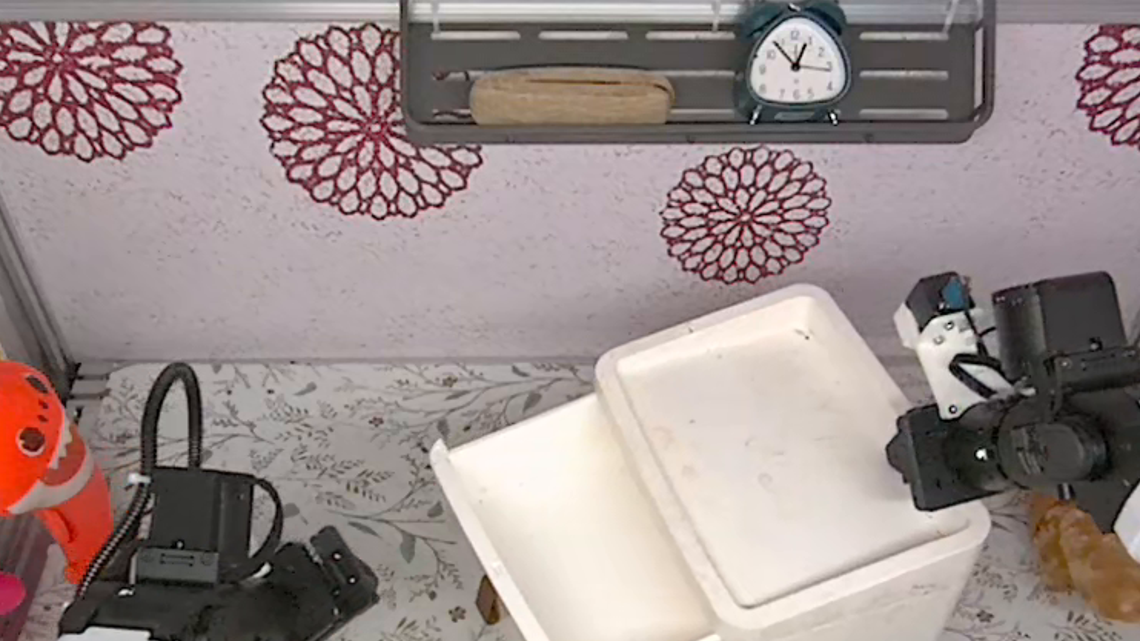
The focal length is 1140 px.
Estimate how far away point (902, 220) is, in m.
1.157
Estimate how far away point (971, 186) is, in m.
1.123
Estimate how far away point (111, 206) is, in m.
1.119
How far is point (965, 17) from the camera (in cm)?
94.6
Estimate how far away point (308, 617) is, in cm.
79.3
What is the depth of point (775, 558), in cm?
78.3
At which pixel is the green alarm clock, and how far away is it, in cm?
(796, 57), 91.5 cm
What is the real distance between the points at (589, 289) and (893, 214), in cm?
31.7
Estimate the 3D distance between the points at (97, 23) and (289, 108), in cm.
17.1
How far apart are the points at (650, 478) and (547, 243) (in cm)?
42.3
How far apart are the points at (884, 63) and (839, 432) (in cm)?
32.8
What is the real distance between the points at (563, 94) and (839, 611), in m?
0.453
